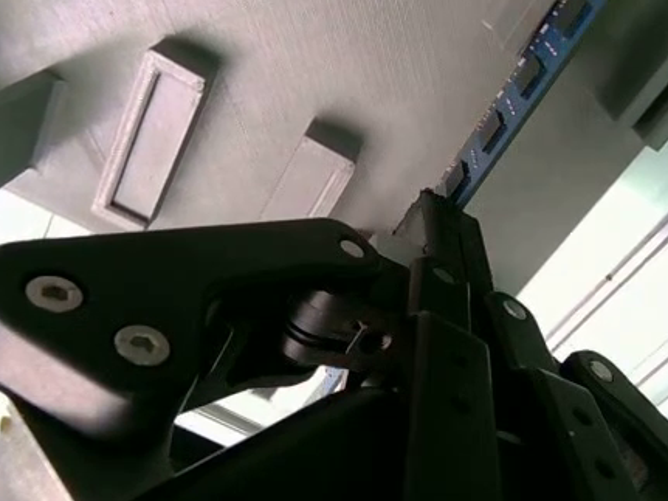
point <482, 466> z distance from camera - 7.2cm
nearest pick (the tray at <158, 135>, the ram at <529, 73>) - the ram
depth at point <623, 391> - 10.8cm
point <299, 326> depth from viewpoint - 10.8cm
